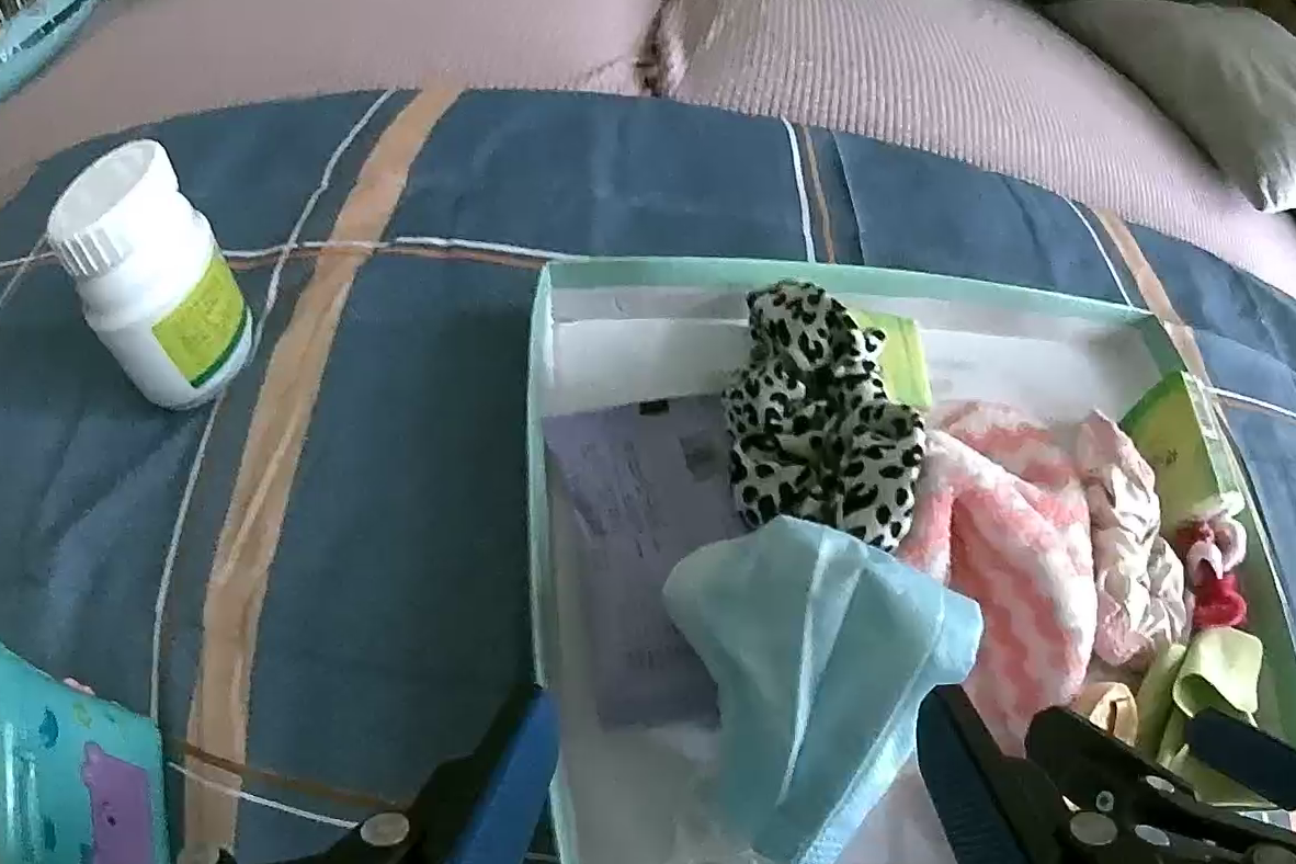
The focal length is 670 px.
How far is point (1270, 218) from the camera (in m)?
0.480
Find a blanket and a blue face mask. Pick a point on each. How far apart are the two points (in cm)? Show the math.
Blanket: at (386, 448), depth ≈ 20.4 cm
Blue face mask: at (822, 703), depth ≈ 14.4 cm
Difference in the image plane ≈ 15.1 cm
Depth difference = 20.4 − 14.4 = 6.0 cm
Straight-line distance = √(difference in the image plane² + depth difference²) = √(15.1² + 6.0²) = 16.2 cm
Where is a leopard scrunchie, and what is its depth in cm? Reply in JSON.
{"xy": [822, 416], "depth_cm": 19.2}
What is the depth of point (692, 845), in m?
0.173
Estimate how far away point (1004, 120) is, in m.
0.403
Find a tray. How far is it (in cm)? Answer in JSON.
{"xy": [559, 538], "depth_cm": 19.5}
